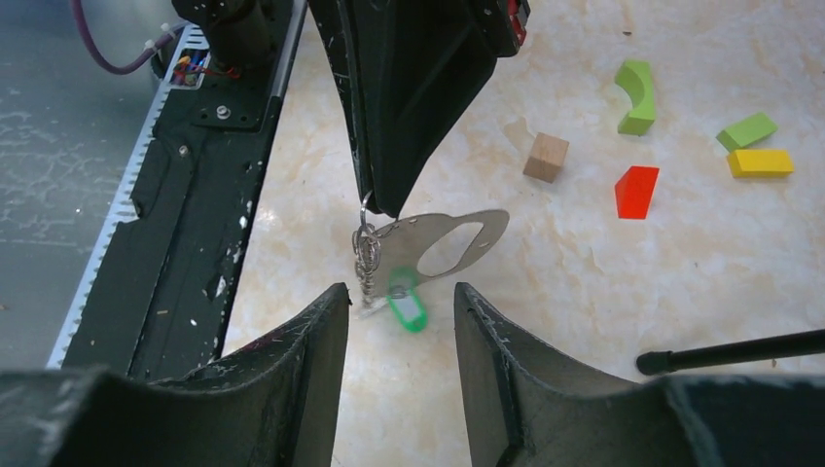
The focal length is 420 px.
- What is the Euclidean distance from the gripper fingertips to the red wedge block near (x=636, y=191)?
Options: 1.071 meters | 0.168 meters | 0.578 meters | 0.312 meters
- 0.312 meters
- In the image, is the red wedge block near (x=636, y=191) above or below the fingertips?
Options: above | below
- above
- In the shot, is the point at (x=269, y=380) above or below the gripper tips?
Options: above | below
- below
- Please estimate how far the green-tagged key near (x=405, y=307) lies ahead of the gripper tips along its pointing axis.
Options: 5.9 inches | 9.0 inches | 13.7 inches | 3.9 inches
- 3.9 inches
